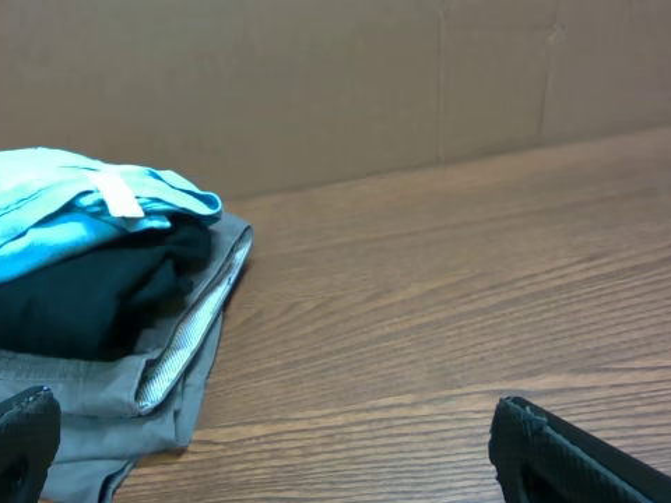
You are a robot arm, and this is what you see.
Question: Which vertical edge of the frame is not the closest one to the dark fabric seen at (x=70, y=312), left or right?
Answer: Right

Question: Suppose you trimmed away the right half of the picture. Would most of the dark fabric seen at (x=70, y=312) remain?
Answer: Yes

